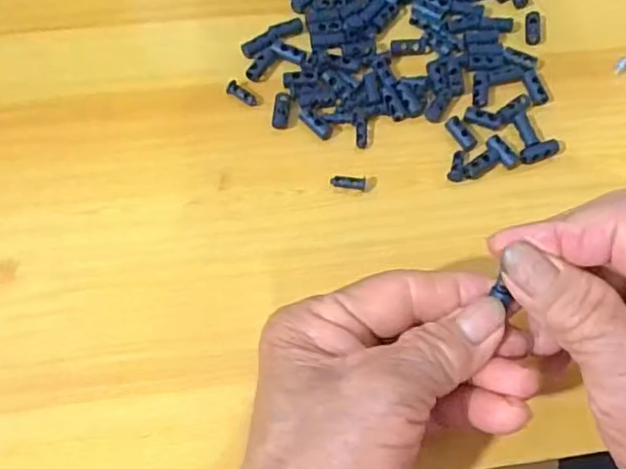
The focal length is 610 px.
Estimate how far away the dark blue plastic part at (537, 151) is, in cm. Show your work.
Edge pixels: (519, 159), (560, 144)
True span ≈ 2.1 cm
Span in the image = √((560 - 519)² + (159 - 144)²) = 44 px
Distance from the camera = focal length · true span / span in the image = 610 · 2.1 / 44 = 29.1 cm
